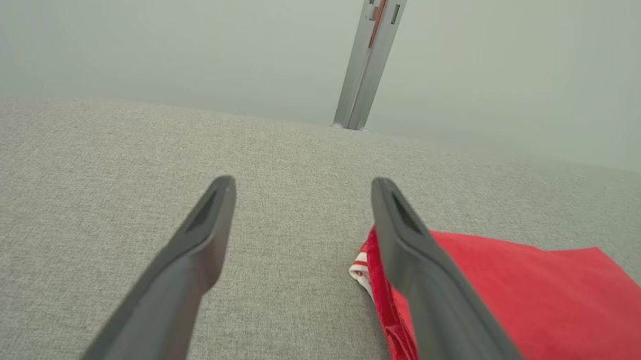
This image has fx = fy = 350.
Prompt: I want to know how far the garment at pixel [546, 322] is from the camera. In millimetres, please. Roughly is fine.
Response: 221 mm

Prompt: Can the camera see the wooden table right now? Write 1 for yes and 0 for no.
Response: 0

